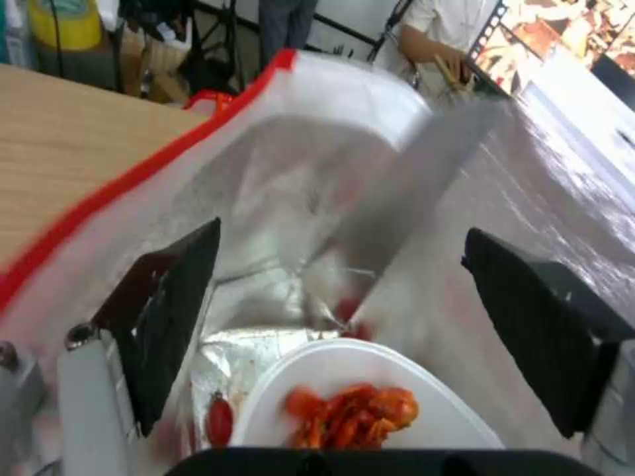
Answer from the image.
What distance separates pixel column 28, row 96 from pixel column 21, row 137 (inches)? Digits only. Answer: 2.6
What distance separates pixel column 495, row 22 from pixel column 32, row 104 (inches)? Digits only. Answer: 49.3
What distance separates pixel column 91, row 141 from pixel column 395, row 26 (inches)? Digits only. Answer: 69.1
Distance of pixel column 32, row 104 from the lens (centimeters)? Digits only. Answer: 42.7
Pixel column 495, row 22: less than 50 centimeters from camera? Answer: Nope
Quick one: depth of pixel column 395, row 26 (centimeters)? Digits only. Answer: 180.3
